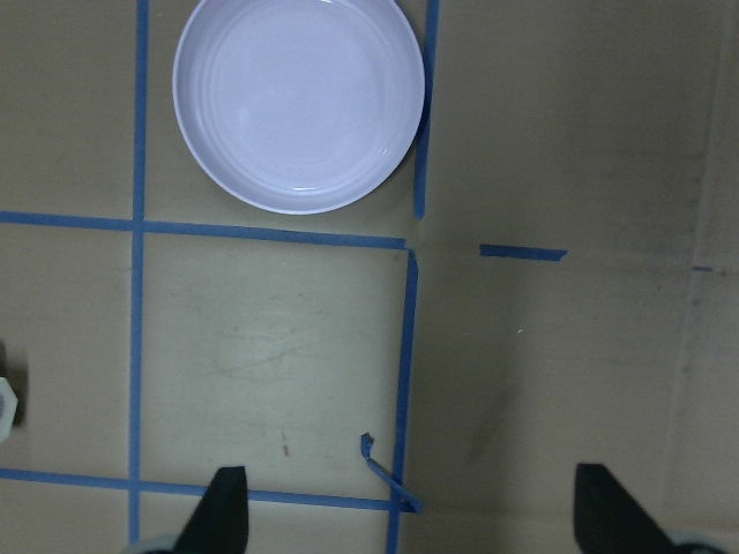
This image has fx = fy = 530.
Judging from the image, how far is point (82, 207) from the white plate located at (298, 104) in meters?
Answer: Approx. 0.208 m
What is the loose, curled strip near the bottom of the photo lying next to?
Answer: It is lying next to a straight line of blue tape.
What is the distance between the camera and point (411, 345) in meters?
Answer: Approx. 0.472 m
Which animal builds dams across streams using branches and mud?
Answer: A beaver
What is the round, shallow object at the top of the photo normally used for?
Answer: Serving or holding food
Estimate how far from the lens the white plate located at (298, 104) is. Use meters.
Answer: Approx. 0.445 m
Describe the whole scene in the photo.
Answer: A white plate rests on a flat brownish surface marked with lines of blue tape that form a rough grid. Some of the tape is broken or peeling, and part of a small pale object shows at the left edge. Dark gripper fingers are visible along the bottom.
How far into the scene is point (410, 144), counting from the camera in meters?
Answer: Approx. 0.425 m
